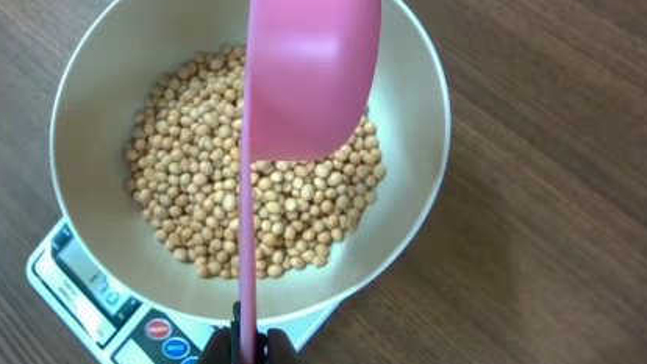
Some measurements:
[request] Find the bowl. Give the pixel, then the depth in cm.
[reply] (97, 75), 22.8 cm
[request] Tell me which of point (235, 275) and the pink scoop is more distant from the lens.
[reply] point (235, 275)
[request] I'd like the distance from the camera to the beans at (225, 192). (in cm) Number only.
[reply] 24.2
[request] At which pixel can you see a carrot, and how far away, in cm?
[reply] Not visible
